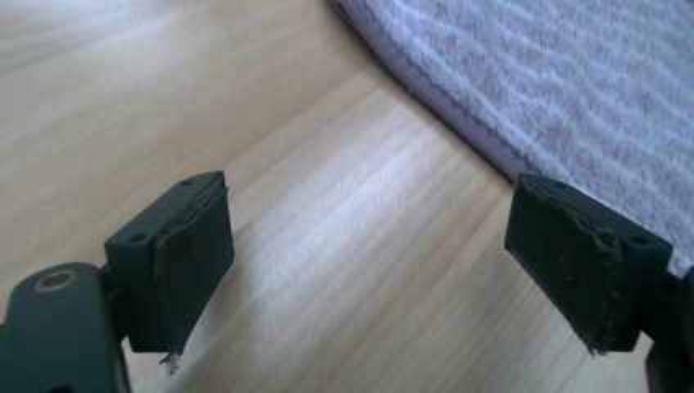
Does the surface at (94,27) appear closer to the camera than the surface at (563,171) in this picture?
no
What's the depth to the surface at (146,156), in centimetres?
around 12.2cm
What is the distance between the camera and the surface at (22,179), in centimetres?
around 11.4cm
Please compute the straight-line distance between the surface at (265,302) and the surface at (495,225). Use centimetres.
around 8.1cm
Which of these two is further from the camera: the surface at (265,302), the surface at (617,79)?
the surface at (617,79)
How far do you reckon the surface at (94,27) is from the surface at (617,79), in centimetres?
around 21.3cm
